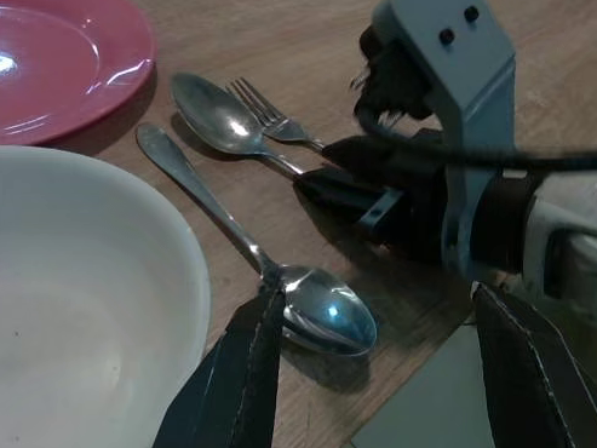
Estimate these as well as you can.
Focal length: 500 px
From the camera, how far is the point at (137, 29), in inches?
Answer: 13.3
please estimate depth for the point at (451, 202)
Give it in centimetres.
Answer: 21.6
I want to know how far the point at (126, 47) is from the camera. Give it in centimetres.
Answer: 33.2
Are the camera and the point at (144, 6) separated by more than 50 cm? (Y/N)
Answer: N
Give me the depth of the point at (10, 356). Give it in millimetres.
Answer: 203
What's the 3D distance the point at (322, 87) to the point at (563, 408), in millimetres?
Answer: 317
